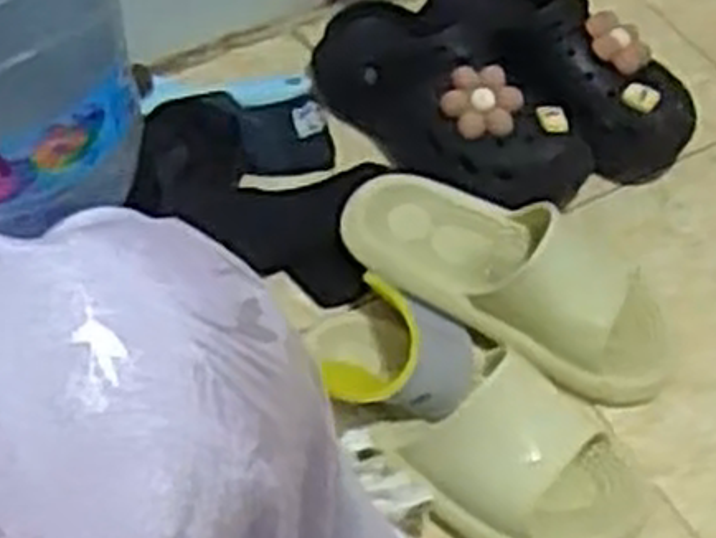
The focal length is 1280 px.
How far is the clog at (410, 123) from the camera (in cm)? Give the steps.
Edges: (333, 15), (566, 204)
Physical size ≈ 24.9 cm
Size in pixels = √((566 − 333)² + (204 − 15)²) = 300 px
Depth = focal length × physical size ÷ size in pixels = 1280 × 24.9 ÷ 300 = 106.2 cm
